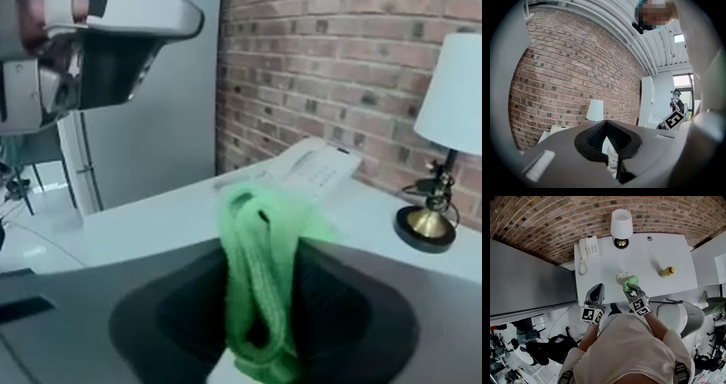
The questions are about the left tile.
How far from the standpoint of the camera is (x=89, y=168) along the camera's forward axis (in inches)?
28.68

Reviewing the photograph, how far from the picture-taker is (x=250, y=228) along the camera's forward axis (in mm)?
96

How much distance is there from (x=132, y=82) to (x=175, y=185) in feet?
2.777

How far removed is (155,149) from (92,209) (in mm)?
315

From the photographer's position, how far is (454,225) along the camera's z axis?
16.31 inches

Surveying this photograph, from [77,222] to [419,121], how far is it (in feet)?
6.121

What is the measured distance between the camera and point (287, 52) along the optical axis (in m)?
0.622

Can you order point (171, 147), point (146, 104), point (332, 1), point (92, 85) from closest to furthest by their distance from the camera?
point (92, 85) < point (332, 1) < point (146, 104) < point (171, 147)

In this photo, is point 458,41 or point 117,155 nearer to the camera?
point 458,41

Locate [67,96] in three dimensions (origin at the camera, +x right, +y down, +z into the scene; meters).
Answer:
(-0.136, -0.063, 0.151)

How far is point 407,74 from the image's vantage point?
1.289 ft

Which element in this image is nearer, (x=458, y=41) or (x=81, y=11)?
(x=81, y=11)

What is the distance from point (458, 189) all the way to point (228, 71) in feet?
2.940

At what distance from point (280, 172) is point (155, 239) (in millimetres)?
312

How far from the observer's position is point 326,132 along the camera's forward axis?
2.070 feet

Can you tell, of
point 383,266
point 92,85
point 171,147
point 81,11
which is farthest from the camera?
point 171,147

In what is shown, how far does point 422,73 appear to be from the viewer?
0.365 m

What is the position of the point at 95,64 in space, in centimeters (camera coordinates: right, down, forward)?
(-11.9, -9.1, 15.2)

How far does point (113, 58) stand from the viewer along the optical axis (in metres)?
0.153

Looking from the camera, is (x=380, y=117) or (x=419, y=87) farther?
(x=380, y=117)

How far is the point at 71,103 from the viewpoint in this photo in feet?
0.535

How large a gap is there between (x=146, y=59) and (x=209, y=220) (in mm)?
352

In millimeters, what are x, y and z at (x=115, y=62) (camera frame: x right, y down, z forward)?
(-103, -95, 156)
